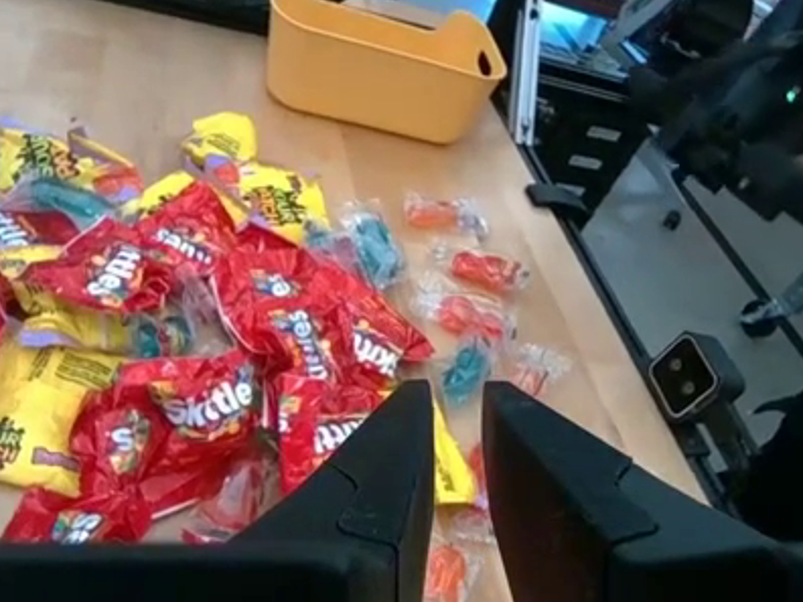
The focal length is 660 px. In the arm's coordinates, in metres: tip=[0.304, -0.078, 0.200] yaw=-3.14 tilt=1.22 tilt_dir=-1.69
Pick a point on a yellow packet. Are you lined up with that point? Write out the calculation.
Yellow packet: pixel (9, 430)
Going straight down, the gripper lands: below the picture
Offset right in the picture ≈ -0.128 m
Offset up in the picture ≈ 0.100 m
Picture right, in the arm's axes = (cos(yaw), sin(yaw)) = (cos(-3.14), sin(-3.14)) = (-1.000, -0.002)
Picture up, in the arm's axes = (-sin(yaw), cos(yaw)) = (0.002, -1.000)
Move = offset right × picture right + offset up × picture up = -0.128 × (-1.000, -0.002) + 0.100 × (0.002, -1.000) = (0.128, -0.100) m
Target = tip + move = (0.304, -0.078) + (0.128, -0.100) = (0.432, -0.178) m
Length of the move = √(0.128² + (-0.100)²) = 0.162 m
Lined up (within 0.02 m)? 0.162 ≥ 0.02, so no
